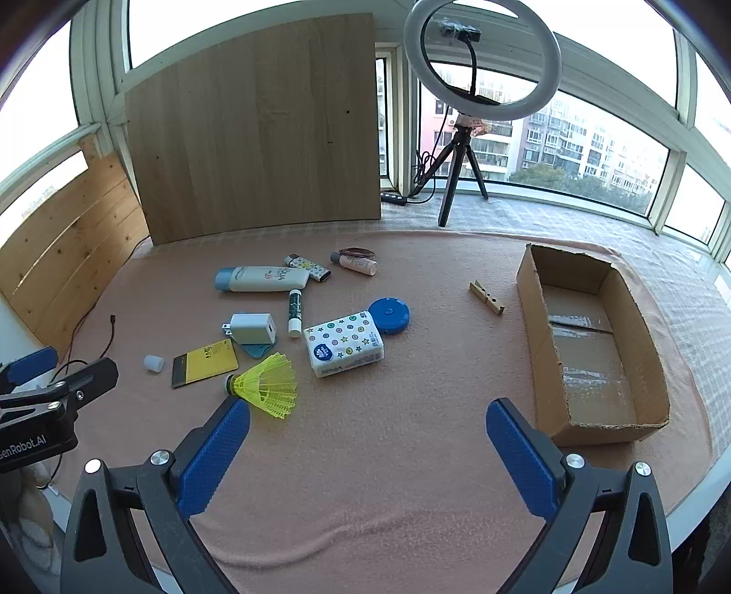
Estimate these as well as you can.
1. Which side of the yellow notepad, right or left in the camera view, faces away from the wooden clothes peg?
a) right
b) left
b)
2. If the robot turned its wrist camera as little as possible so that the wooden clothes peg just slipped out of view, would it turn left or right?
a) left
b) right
a)
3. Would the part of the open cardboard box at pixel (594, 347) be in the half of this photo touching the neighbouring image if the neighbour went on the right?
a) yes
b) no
a)
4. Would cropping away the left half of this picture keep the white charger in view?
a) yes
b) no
b)
